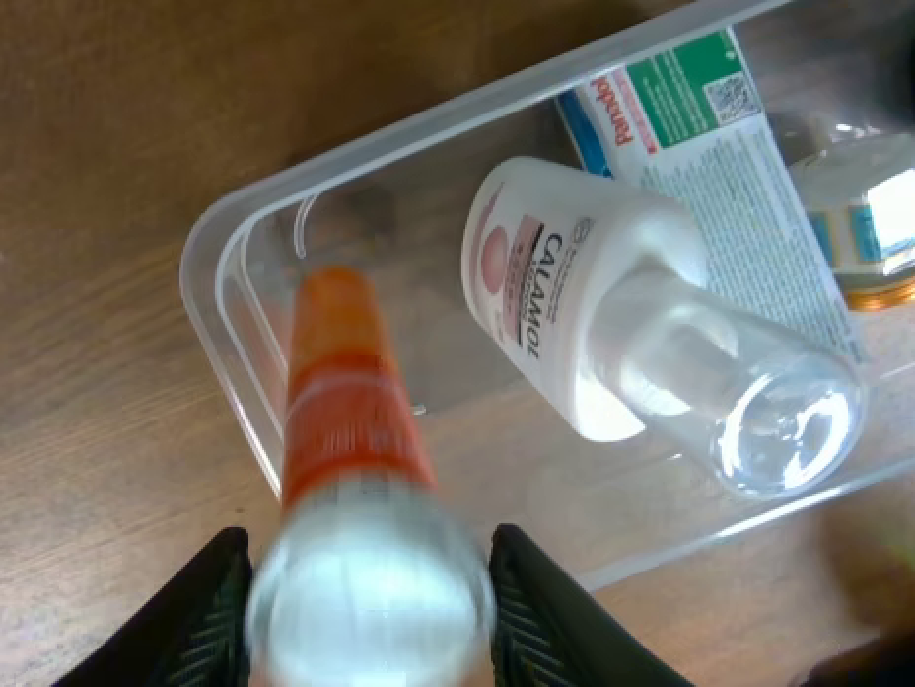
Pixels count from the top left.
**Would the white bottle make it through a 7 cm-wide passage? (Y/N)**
Y.

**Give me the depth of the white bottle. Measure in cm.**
12.7 cm.

